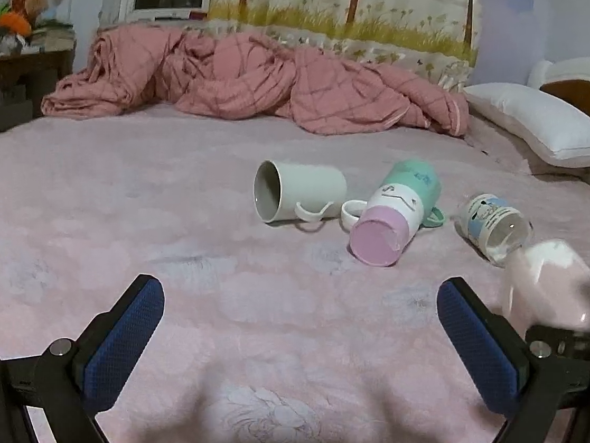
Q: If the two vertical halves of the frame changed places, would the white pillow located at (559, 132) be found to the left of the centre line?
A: Yes
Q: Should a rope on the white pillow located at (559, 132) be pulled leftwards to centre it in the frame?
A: Yes
